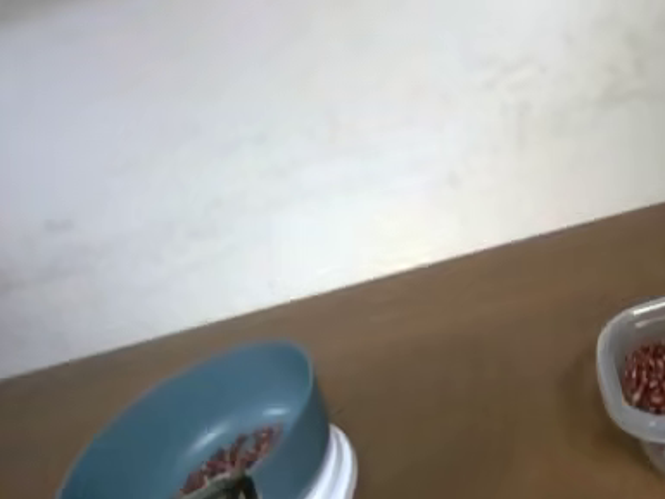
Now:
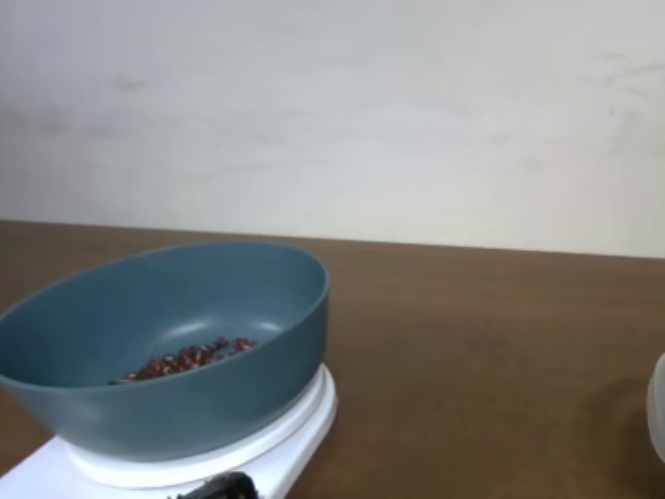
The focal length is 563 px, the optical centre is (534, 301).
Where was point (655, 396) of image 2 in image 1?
[603, 377]
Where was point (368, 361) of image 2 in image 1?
[369, 406]
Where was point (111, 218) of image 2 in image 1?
[91, 347]
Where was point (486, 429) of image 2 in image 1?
[484, 433]
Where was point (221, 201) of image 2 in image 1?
[186, 299]
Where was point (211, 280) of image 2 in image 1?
[212, 390]
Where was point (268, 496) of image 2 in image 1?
out of view
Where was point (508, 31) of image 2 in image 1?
[387, 69]
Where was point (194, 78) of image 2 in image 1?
[118, 201]
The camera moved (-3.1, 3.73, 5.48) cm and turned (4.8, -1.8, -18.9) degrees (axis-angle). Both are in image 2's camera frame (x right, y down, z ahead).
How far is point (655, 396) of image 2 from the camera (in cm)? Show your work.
Same point in image 1: (603, 377)
Lens distortion: small
Without the rotation = (603, 377) rotated by (-4.8, 1.8, 18.9) degrees = (585, 447)
Shift in x = 585 - 655 = -70 px
Pixels from centre = 585 - 534 = 51 px
Depth = (focal length · move right - pixels from centre · move ahead) / shift = (563 · (-3.1) - 51 · 5.48) / (-70) = (-1745.3 - 279.48) / (-70) = -2024.78 / (-70) = 28.9 cm
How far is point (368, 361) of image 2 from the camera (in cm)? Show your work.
Same point in image 1: (369, 406)
Lens distortion: small
Without the rotation = (369, 406) rotated by (-4.8, 1.8, 18.9) degrees = (353, 396)
Shift in y = 396 - 361 = 35 px
Pixels from centre = 396 - 301 = 95 px
Depth = (focal length · move down - pixels from centre · move ahead) / shift = (563 · 3.73 - 95 · 5.48) / 35 = (2099.99 - 520.6) / 35 = 1579.39 / 35 = 45.1 cm
